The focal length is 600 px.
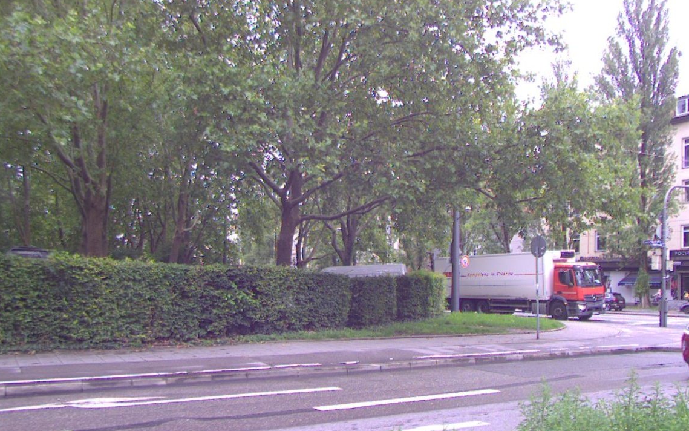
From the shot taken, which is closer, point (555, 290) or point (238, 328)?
point (238, 328)

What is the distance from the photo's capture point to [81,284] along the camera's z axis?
1187 centimetres

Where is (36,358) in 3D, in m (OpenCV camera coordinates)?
(-5.46, 2.41, 10.17)

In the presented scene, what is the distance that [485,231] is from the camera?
7290cm

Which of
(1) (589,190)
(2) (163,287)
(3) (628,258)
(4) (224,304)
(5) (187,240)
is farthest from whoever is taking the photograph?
(3) (628,258)

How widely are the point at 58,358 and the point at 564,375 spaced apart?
8.77 metres

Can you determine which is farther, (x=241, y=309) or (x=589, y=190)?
(x=589, y=190)

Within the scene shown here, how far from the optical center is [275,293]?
592 inches

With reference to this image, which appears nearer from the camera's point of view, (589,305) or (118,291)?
(118,291)

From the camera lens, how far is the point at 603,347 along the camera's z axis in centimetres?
1536

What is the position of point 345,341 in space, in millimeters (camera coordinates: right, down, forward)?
(7, 2843, 13763)

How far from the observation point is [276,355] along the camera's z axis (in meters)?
11.4

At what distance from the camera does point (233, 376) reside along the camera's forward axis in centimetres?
979

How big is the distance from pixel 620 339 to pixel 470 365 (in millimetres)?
7338

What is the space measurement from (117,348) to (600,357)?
10.2 metres

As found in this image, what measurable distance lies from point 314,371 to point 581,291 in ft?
82.0

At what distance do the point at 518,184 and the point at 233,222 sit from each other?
3127 cm

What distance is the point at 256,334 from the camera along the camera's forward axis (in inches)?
559

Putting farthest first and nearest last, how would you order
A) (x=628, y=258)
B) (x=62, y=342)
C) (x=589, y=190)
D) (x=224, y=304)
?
(x=628, y=258) → (x=589, y=190) → (x=224, y=304) → (x=62, y=342)

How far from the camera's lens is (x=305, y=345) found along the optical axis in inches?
510

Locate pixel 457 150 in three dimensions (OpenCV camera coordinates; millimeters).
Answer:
(3161, -1730, 17152)

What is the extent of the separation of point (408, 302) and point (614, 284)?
166ft

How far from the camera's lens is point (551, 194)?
16502mm
